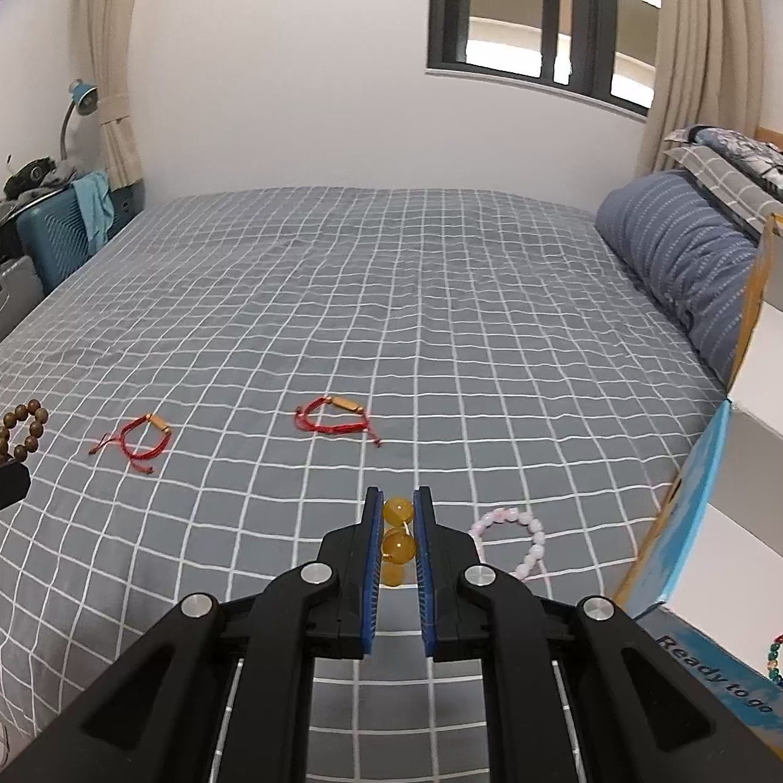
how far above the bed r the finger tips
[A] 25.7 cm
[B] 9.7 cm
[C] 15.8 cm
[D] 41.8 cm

C

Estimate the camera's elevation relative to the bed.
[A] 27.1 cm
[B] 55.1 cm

A

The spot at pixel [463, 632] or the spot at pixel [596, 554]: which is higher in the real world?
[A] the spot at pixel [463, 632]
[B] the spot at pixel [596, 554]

A

